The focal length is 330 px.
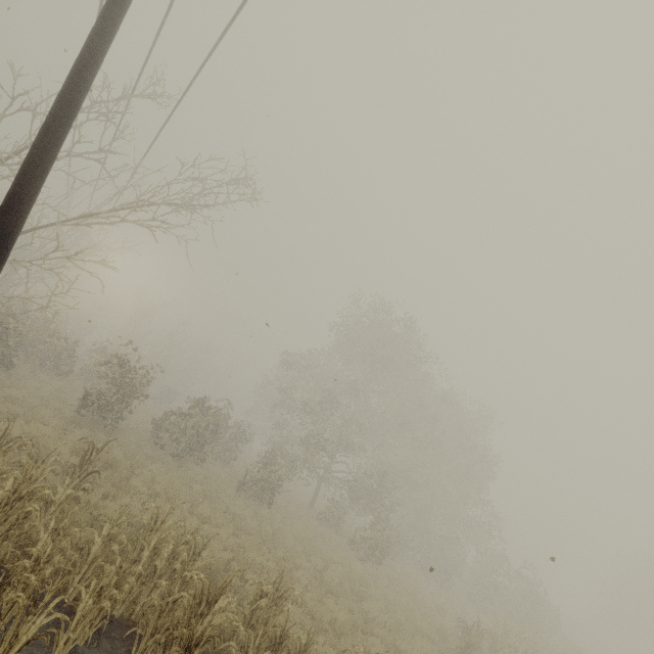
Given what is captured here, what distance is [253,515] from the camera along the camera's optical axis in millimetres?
15250

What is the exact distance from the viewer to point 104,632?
5.76m

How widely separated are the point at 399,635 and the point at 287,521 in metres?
7.77

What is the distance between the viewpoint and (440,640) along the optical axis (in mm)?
13539

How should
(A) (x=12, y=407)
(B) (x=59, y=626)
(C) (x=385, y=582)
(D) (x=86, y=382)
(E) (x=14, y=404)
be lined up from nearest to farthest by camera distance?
(B) (x=59, y=626) → (A) (x=12, y=407) → (E) (x=14, y=404) → (C) (x=385, y=582) → (D) (x=86, y=382)

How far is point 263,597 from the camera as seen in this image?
22.6 ft

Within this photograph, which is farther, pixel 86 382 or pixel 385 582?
pixel 86 382

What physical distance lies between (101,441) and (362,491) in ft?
52.9

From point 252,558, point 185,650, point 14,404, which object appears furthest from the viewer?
point 14,404

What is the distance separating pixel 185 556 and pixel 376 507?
17538 mm

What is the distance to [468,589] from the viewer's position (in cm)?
2472

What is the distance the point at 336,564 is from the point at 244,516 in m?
4.91

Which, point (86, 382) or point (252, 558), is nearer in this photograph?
point (252, 558)

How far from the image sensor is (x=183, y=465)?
56.8ft

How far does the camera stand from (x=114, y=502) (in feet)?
28.6

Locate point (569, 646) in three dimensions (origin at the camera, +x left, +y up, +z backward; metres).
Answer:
(-14.64, -19.26, -19.72)

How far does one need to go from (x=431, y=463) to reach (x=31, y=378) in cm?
2766

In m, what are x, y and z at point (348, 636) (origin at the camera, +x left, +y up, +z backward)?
(-0.63, -8.91, -9.43)

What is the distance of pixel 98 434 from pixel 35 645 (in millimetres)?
10788

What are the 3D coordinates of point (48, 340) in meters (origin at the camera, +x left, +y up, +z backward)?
(17.92, -0.89, -21.05)

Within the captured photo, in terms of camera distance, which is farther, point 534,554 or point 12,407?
point 534,554
